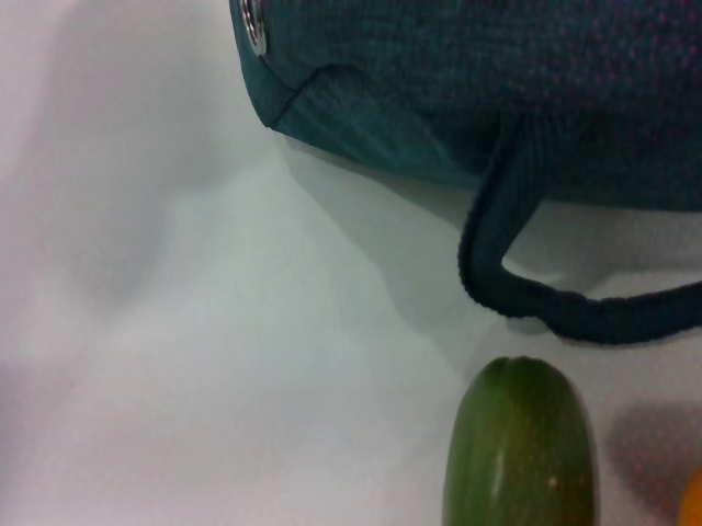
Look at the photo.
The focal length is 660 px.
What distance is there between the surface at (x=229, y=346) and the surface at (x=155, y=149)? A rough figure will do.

approximately 9 cm

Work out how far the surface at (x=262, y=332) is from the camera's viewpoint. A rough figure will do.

approximately 24 cm

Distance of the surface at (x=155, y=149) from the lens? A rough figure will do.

approximately 28 cm

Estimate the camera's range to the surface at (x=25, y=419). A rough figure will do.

approximately 25 cm

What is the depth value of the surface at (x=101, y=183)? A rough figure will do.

approximately 28 cm

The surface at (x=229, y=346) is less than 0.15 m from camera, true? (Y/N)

N

